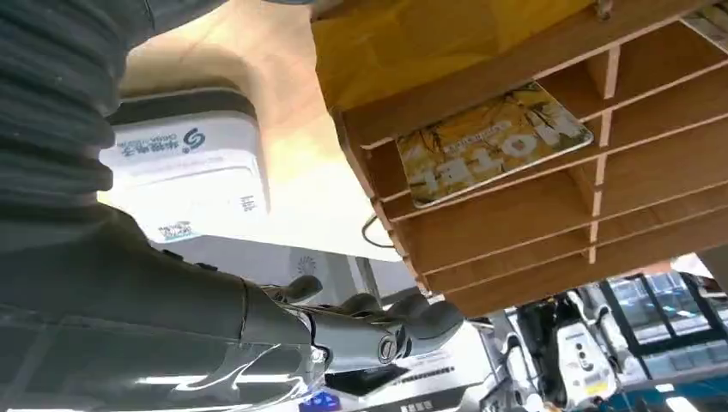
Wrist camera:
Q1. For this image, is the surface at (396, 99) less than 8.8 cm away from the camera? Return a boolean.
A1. False

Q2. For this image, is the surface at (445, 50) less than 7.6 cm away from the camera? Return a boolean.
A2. False

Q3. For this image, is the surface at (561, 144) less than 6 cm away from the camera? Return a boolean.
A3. False

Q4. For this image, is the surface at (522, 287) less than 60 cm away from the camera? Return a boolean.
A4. True

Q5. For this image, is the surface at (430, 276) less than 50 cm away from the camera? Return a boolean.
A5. True

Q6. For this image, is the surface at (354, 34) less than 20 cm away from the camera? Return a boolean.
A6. True

